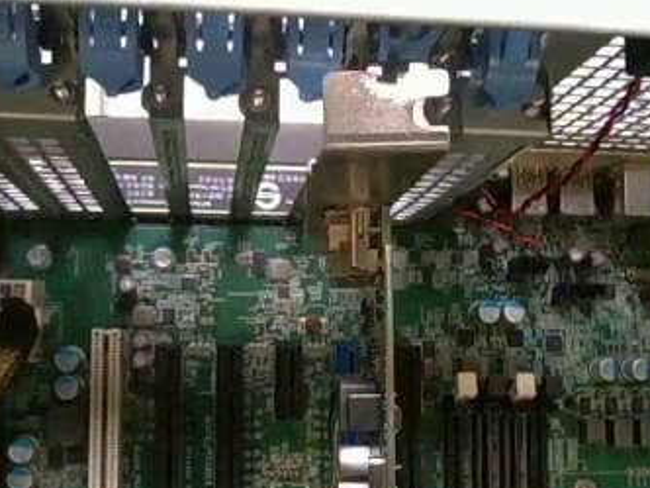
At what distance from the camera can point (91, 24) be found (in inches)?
5.86

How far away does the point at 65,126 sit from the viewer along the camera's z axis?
0.17 m

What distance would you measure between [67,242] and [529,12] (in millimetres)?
183

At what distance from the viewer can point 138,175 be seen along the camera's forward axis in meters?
0.21

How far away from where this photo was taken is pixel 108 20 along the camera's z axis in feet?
0.49

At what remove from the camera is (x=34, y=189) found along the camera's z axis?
220mm

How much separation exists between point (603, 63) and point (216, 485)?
17.3 cm

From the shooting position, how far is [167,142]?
18.2 centimetres

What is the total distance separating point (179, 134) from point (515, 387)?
151mm

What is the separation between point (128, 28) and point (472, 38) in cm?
7.2

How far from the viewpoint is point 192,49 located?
15.5 cm

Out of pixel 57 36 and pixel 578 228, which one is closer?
pixel 57 36

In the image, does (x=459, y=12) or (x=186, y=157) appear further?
(x=186, y=157)

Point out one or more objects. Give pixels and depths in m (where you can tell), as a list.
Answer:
- gpu [388, 414]
- motherboard [609, 357]: 0.280 m

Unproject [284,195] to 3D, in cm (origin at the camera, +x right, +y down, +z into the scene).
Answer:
(-1.3, -1.5, 23.9)

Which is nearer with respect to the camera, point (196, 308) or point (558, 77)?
point (558, 77)

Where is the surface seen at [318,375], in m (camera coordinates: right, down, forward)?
(-0.003, 0.046, 0.269)

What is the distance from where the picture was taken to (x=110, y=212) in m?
0.26
